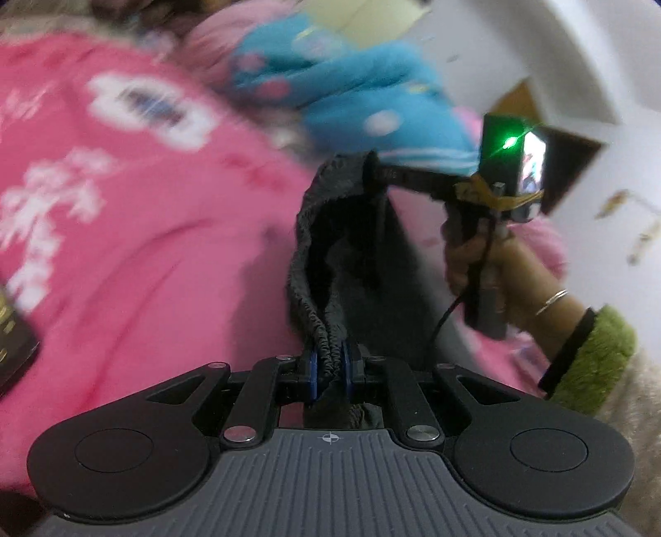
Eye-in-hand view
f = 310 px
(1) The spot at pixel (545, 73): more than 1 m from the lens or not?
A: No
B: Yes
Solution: B: Yes
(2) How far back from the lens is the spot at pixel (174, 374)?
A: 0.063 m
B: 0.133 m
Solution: B: 0.133 m
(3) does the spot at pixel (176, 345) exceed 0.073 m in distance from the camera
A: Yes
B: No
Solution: A: Yes
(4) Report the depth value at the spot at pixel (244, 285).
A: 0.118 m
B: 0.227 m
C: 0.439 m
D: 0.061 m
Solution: B: 0.227 m
